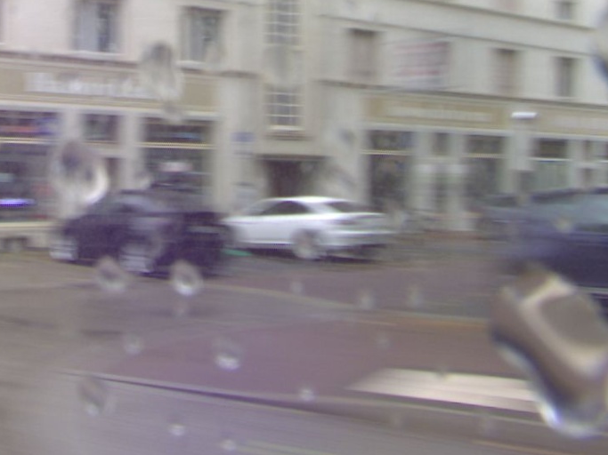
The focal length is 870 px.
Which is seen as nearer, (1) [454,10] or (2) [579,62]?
(1) [454,10]

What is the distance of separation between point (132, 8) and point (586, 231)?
14.9m

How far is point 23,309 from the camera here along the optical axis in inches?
422

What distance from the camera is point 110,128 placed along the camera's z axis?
76.3 ft

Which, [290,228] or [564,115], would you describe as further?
[564,115]

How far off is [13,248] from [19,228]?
0.50m

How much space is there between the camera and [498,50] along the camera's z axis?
34.7 meters

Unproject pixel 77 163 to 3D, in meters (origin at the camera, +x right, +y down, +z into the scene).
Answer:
(-5.82, -1.57, 22.07)

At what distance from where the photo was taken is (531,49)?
1412 inches

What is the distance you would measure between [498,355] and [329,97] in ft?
68.7

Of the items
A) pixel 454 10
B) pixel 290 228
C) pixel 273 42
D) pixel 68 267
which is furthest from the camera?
pixel 454 10

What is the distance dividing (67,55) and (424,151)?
1411cm

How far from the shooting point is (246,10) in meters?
25.9

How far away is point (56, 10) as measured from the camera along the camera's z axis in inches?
848

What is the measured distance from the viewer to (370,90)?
29.7 metres

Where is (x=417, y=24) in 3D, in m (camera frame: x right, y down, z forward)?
(3.72, -6.70, 31.24)

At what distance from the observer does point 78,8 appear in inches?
893

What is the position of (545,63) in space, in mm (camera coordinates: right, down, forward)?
(9005, -6120, 36409)

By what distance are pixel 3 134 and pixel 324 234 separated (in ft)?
37.0

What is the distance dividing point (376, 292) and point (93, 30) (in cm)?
1261

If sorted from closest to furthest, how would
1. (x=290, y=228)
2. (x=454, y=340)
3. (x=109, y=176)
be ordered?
(x=454, y=340)
(x=290, y=228)
(x=109, y=176)

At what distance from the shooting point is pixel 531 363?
767cm

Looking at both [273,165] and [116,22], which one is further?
[273,165]
